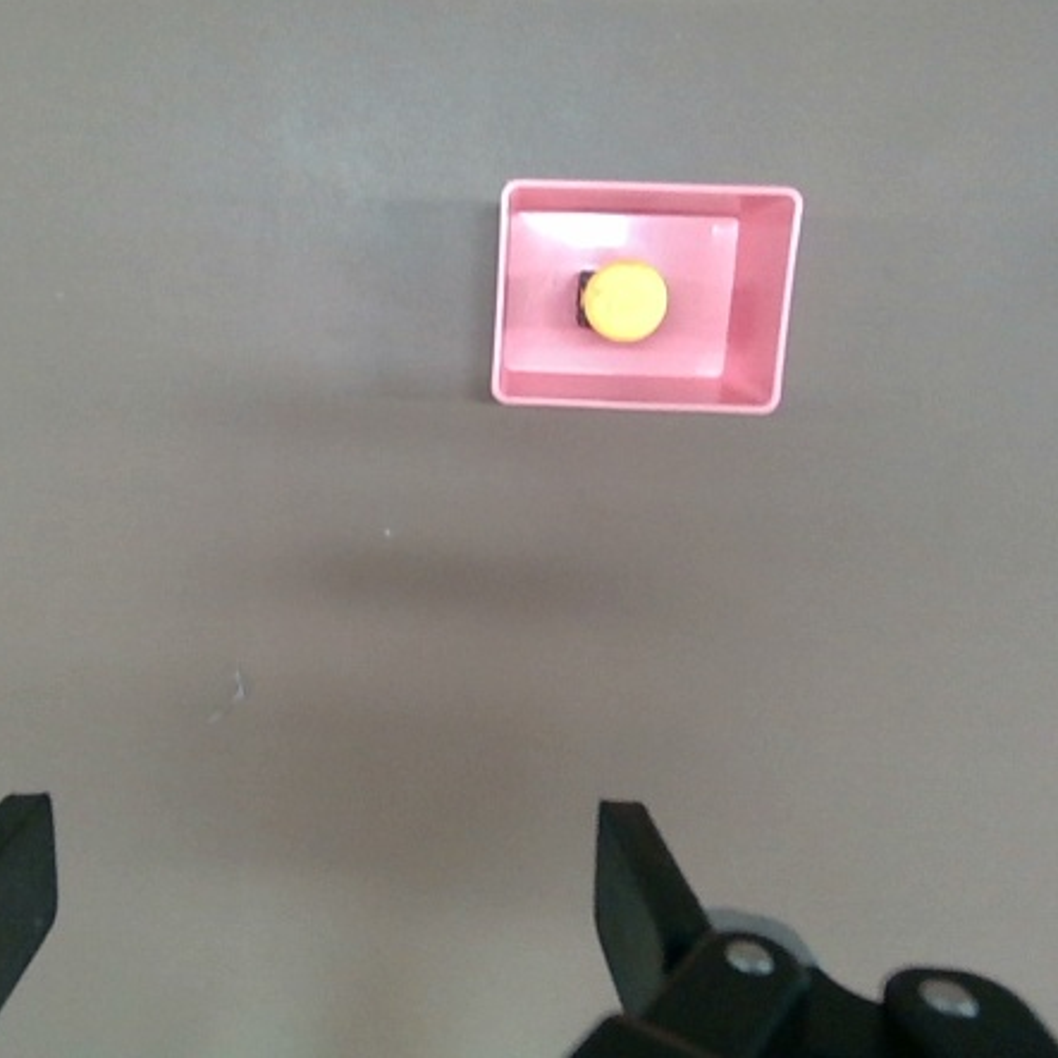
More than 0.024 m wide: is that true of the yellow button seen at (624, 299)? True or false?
true

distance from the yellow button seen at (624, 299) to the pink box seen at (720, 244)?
0.109 m

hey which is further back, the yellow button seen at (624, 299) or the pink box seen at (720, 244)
the pink box

